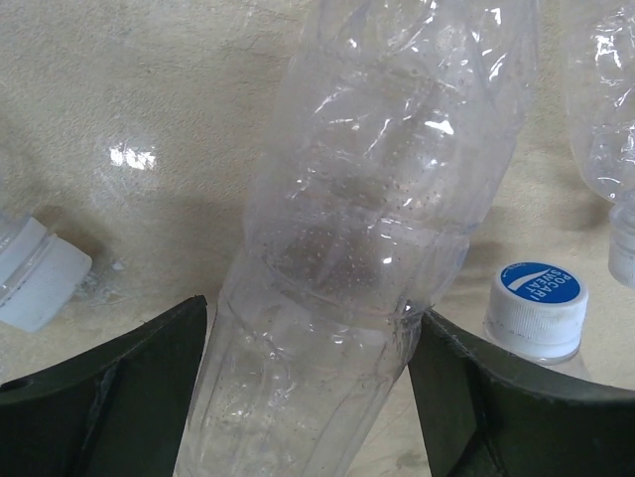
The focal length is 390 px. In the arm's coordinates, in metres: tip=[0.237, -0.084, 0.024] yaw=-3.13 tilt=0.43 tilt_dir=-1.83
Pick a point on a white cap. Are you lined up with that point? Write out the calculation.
White cap: pixel (537, 310)
Spot straight below the gripper: (302, 303)
Error right in the picture ≈ 0.072 m
Error up in the picture ≈ 0.014 m
Picture right, in the arm's axes = (cos(yaw), sin(yaw)) = (cos(-3.13), sin(-3.13)) = (-1.000, -0.012)
Picture up, in the arm's axes = (-sin(yaw), cos(yaw)) = (0.012, -1.000)
Move = error right · picture right + error up · picture up = 0.072 · (-1.000, -0.012) + 0.014 · (0.012, -1.000) = (-0.072, -0.015) m
Goal = tip + move = (0.237, -0.084) + (-0.072, -0.015) = (0.165, -0.099) m
Distance to move = √((-0.072)² + (-0.015)²) = 0.074 m
Lined up (within 0.02 m)? 0.074 ≥ 0.02, so no
